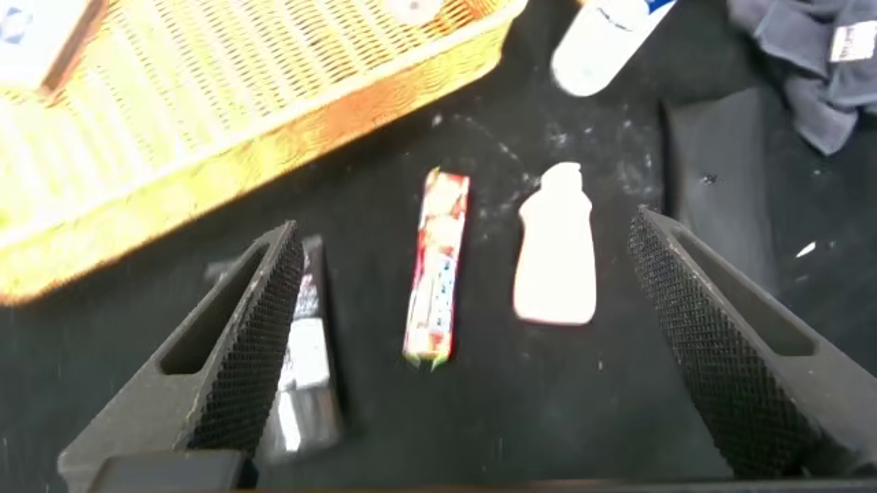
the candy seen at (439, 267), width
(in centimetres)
About 2.8 cm, judging by the image.
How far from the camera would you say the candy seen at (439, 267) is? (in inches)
About 11.7 in.
